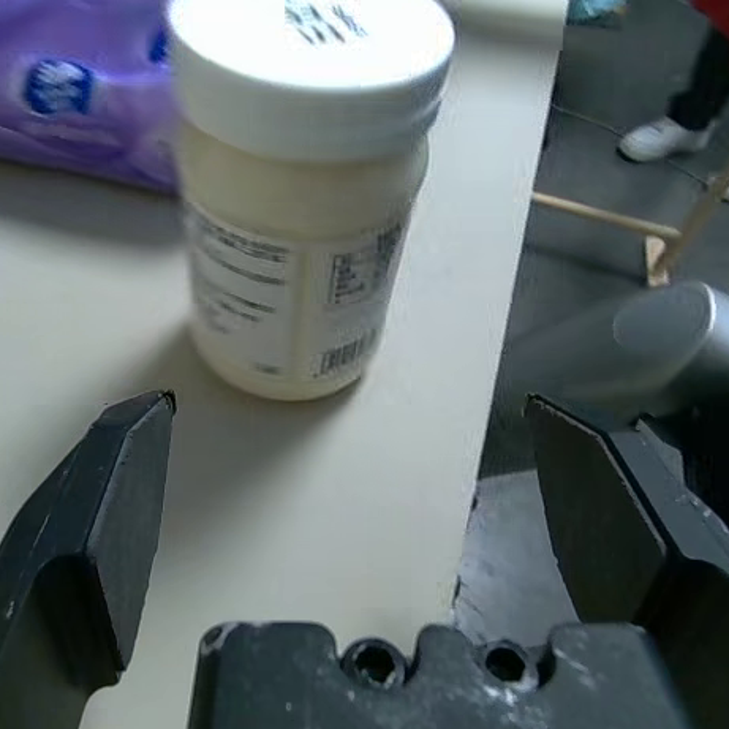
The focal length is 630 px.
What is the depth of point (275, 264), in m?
0.138
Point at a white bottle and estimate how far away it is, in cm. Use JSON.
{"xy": [307, 98], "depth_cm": 11.1}
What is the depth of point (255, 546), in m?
0.156
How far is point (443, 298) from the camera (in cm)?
21.3
